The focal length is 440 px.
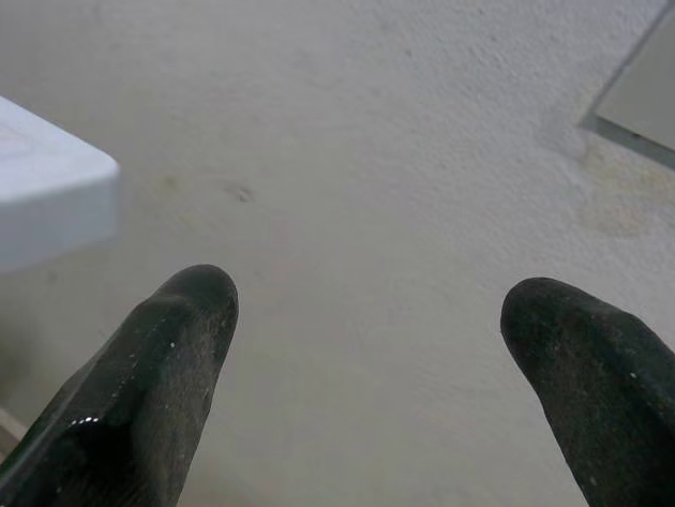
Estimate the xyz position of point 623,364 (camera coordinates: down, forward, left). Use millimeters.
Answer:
(17, 64, -43)

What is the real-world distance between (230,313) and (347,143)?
0.218m

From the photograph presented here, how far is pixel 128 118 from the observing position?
0.370m

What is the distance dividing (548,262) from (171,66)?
1.005 ft

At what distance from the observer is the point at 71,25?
361 millimetres

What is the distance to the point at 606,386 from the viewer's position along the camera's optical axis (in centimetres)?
6.6

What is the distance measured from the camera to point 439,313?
31.3 cm

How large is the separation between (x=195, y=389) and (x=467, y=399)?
0.290m

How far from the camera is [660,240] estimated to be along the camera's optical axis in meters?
0.238

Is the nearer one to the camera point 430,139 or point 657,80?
point 657,80

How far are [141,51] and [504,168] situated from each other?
288 millimetres

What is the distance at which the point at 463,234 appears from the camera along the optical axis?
0.936 feet

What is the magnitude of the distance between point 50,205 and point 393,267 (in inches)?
8.33

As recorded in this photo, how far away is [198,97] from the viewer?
33.2 cm

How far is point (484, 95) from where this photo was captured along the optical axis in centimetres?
25.0

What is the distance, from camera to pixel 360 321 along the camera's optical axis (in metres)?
0.346

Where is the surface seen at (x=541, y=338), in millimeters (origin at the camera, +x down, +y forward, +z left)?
(17, 87, -42)

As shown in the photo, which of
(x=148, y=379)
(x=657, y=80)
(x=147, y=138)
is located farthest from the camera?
(x=147, y=138)

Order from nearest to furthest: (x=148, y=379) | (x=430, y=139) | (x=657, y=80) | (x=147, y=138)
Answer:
(x=148, y=379)
(x=657, y=80)
(x=430, y=139)
(x=147, y=138)

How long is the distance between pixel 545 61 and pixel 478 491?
322 mm

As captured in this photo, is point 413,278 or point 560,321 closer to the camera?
point 560,321

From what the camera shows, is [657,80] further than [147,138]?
No

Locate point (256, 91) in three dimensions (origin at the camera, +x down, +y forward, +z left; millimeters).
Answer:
(-116, 311, 57)
